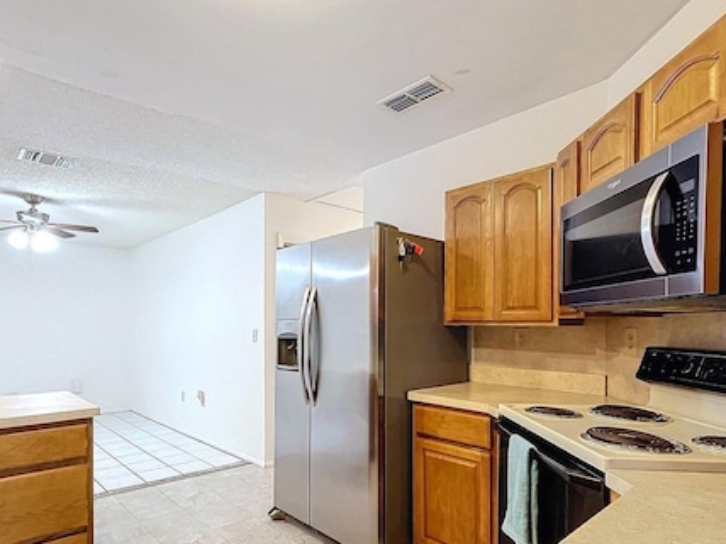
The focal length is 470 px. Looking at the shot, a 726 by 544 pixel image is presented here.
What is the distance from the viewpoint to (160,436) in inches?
190

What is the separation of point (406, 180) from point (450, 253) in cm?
85

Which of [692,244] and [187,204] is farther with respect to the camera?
[187,204]

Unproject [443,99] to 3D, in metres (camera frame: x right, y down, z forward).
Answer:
(0.40, -0.88, 2.58)

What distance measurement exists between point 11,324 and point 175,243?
235 centimetres

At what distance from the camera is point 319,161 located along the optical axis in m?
3.41

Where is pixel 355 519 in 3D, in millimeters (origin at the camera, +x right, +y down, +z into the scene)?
(-49, 1315, 2348)

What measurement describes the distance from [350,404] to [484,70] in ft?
5.72

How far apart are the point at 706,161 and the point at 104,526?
3388 mm

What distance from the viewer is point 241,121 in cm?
269

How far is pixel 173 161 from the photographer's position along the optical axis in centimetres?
326

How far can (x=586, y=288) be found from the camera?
193 centimetres

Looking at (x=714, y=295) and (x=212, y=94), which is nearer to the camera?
(x=714, y=295)

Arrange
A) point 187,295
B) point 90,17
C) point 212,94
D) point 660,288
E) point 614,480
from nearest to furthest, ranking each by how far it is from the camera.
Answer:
point 614,480, point 660,288, point 90,17, point 212,94, point 187,295

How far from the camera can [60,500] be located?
1.72m

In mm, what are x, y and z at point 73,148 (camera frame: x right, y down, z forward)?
(-1890, -796, 2926)

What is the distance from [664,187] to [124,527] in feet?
10.4

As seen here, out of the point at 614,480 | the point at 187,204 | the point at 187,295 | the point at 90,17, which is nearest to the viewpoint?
the point at 614,480

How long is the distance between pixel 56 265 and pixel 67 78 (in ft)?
14.9

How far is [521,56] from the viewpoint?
224 centimetres

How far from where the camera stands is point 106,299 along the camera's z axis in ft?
20.2

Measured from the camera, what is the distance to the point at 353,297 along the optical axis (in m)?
2.47

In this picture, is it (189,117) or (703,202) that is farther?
(189,117)
